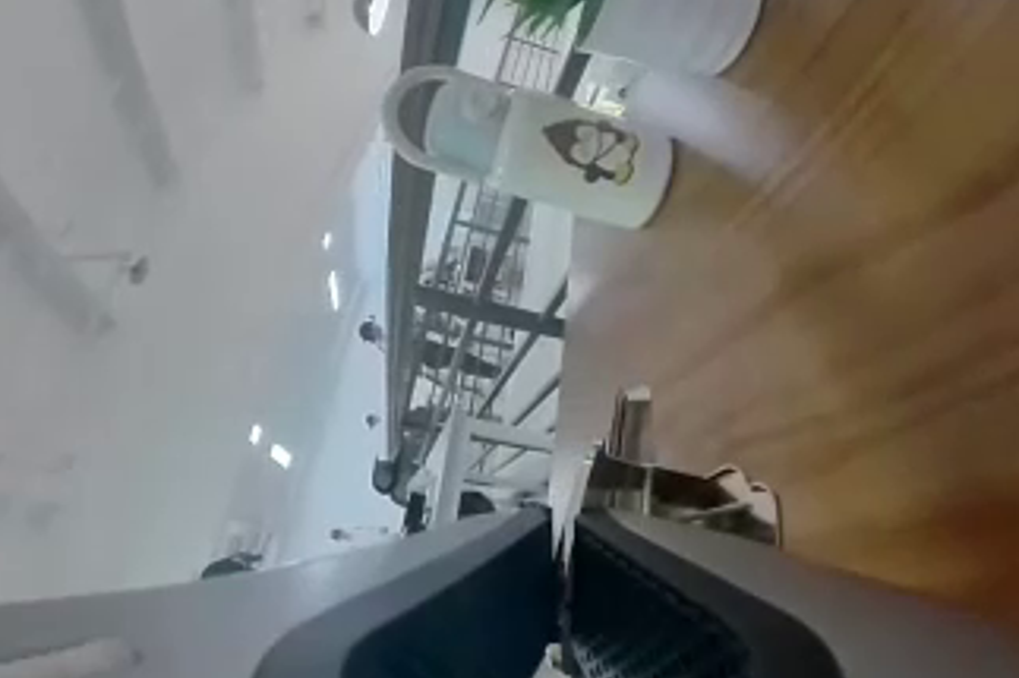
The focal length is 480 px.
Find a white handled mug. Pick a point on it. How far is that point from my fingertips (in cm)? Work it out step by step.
Where the fingertips would meet: pixel (541, 501), depth: about 10.7 cm
White handled mug: pixel (531, 143), depth: about 32.3 cm
Ahead = object depth - fingertip depth = 32.3 - 10.7 = 21.6 cm
Right of the fingertips: about -2.0 cm
Down from the fingertips: about -14.5 cm
Total distance = sqrt(ahead^2 + right^2 + down^2) = sqrt(21.6^2 + (-2.0)^2 + (-14.5)^2) = 26.1 cm
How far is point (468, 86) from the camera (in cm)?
32.3
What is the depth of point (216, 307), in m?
3.387
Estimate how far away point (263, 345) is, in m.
3.523
